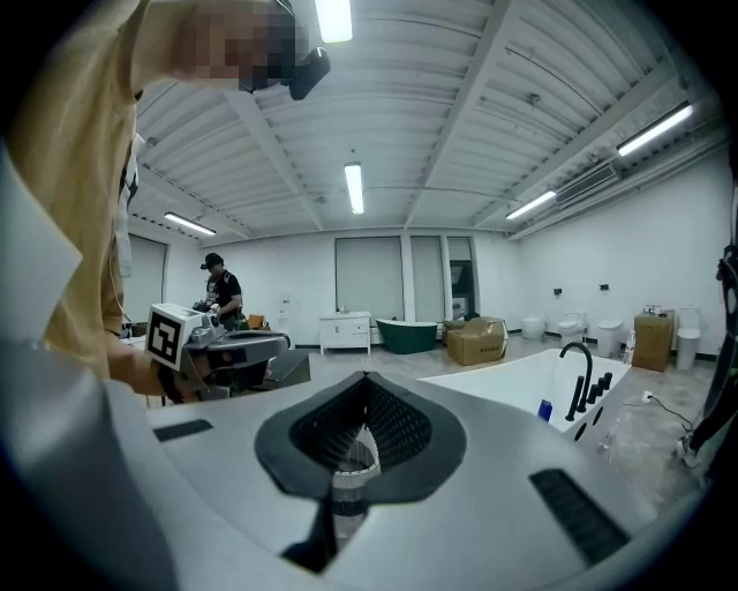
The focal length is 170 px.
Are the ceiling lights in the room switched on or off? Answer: Switched on
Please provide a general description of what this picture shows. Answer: The picture shows a wide-angle view of a bright, white-walled room containing bathtubs, toilets and cardboard boxes, with people handling equipment on the left and a grey device in the foreground.
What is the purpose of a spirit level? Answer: A spirit level is used to check whether a surface is horizontal or vertical.
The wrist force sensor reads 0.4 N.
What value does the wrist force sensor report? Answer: 0.4 N
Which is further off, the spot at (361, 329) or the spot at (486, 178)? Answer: spot at (361, 329)
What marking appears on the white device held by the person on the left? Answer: It bears a black-and-white square marker with a blocky pattern.
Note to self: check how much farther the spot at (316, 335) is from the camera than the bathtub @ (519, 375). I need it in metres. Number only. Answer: 2.82
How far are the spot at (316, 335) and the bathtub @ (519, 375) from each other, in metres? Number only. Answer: 3.68
